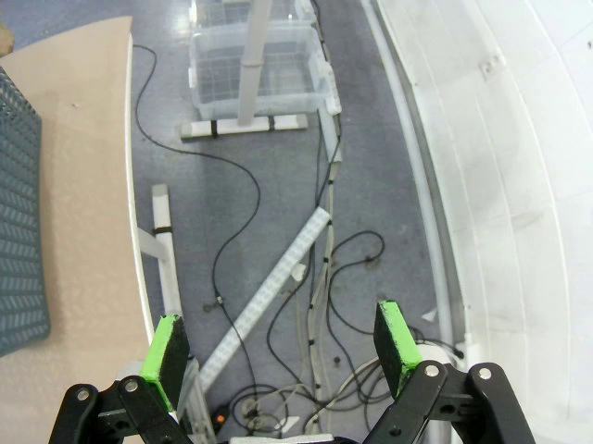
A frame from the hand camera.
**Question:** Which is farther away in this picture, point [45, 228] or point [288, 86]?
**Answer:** Point [288, 86]

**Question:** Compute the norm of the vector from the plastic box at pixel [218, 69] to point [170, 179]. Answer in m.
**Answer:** 0.52 meters

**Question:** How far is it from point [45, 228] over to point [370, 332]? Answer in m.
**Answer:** 1.17 meters

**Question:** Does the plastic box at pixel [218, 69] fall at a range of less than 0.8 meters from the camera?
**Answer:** Nope

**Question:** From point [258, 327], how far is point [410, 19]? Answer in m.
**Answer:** 1.48 meters

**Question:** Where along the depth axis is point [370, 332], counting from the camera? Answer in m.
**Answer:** 1.25 meters

